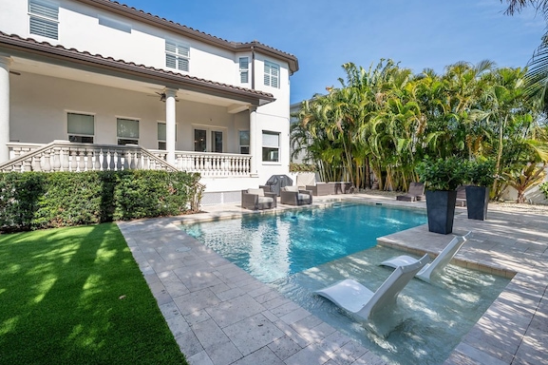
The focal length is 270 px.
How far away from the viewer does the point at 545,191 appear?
517 inches

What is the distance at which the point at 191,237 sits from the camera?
7.49m

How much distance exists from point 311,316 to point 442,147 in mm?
15521

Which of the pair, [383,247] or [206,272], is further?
[383,247]

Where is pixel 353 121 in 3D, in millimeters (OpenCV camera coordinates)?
(5473, -4206, 17993)

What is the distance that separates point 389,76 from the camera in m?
18.3

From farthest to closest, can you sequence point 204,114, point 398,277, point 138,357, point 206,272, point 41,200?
point 204,114 > point 41,200 > point 206,272 > point 398,277 > point 138,357

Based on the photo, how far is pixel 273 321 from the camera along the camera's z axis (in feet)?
11.0

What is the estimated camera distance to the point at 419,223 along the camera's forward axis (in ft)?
32.3

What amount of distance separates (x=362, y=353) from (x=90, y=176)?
30.3ft

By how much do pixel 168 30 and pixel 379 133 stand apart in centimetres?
1327

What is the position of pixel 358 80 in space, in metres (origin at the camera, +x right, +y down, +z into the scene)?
(6.23, -7.51, 19.24)

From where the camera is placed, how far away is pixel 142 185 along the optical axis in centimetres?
964

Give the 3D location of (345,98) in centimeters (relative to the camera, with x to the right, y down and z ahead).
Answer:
(487, -574, 1791)

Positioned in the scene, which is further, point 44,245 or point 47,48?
point 47,48

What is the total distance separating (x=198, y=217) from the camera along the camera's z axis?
1020 cm

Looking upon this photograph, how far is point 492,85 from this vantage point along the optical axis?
13334mm

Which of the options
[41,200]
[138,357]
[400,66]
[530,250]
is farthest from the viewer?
[400,66]

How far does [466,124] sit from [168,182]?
14.6 metres

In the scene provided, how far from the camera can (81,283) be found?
4407 mm

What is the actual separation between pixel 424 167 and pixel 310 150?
13510 millimetres

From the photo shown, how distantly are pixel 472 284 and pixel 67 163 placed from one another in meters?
11.8

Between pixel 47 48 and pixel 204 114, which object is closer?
pixel 47 48
